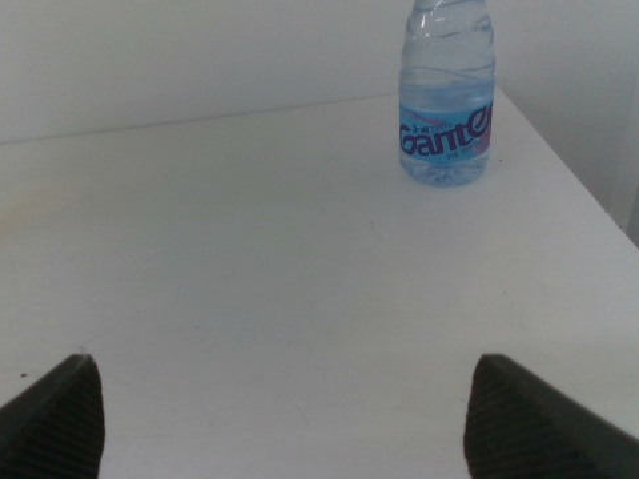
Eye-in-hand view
**Question:** Shift needed to aim at the bottle at (446,84), excluding any forward motion (cm)? Reply in plain English.
**Answer:** I'd say 12.5 centimeters right and 3.1 centimeters up.

**Question:** In the approach direction, what's the distance between the fingertips and the bottle at (446,84) (cm)? Reply in plain English.
**Answer:** Around 32.6 centimeters forward.

